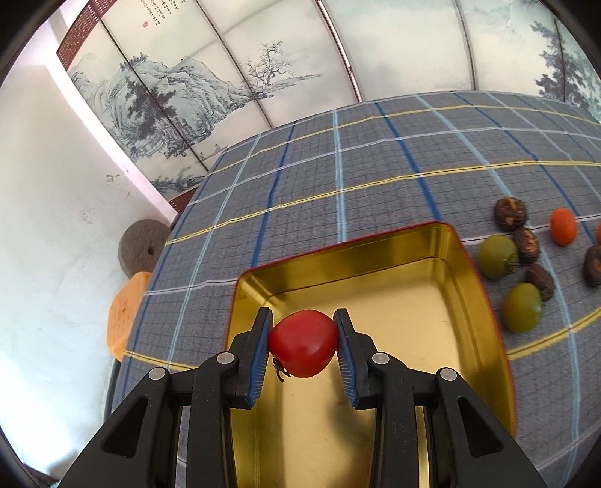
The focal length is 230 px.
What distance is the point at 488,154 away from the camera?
221 millimetres

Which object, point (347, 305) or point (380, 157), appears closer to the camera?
point (347, 305)

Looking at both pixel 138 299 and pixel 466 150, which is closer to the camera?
pixel 466 150

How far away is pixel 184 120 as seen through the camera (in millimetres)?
977

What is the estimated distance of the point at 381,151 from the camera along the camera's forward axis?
0.30 meters

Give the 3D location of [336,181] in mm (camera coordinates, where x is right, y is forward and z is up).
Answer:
(47, 297, 97)

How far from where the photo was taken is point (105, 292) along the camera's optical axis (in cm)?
103.8

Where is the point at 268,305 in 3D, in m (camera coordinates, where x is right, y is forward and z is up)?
(-0.031, 0.213, -0.048)

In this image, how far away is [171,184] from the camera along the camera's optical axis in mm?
1355

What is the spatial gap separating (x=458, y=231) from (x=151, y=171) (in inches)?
65.68

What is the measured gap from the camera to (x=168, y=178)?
1314 mm

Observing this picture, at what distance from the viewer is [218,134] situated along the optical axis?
106.2 centimetres

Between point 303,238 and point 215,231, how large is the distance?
0.527ft

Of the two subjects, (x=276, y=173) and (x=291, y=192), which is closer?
(x=291, y=192)

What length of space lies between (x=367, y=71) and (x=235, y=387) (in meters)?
0.91

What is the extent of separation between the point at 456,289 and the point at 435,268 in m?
0.03

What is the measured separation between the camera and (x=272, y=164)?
1.327ft

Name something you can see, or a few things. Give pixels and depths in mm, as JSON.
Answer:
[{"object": "gold tin", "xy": [469, 300], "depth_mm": 126}, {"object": "red tomato", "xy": [303, 344], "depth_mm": 90}]
